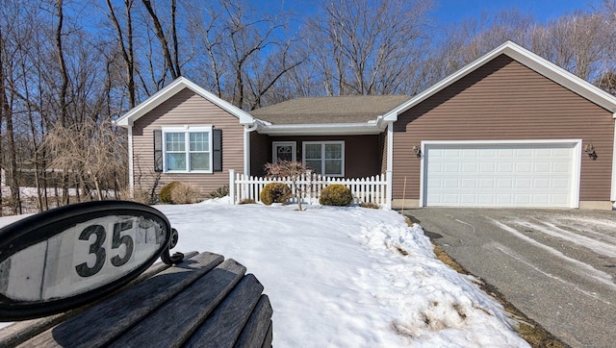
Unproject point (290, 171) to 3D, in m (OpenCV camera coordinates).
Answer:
(-0.51, -0.07, 7.98)

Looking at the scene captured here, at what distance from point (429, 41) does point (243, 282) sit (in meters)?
24.2

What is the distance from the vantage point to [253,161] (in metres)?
10.5

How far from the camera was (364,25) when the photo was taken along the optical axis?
2122 centimetres

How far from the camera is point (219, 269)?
165 centimetres

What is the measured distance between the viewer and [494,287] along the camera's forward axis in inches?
131

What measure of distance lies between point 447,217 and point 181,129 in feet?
29.9

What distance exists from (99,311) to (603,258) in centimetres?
647

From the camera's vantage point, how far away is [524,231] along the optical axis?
6.05m

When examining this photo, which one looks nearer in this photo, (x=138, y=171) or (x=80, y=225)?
(x=80, y=225)

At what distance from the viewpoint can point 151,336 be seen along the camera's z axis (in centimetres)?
95

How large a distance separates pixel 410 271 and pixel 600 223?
266 inches

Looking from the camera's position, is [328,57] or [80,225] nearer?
[80,225]

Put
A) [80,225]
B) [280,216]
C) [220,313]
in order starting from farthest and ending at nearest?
1. [280,216]
2. [220,313]
3. [80,225]

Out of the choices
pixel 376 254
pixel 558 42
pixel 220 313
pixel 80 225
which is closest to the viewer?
pixel 80 225

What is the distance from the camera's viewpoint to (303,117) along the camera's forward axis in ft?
36.4

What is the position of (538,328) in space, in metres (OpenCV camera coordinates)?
(2.06, 1.38, 2.47)

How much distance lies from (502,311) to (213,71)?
891 inches

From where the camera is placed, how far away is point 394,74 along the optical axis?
70.4 ft

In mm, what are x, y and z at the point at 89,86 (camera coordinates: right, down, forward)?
(-11687, -4721, 14844)

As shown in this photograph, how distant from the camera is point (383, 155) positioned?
33.6 feet

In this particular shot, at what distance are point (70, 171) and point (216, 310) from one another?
9.75 meters
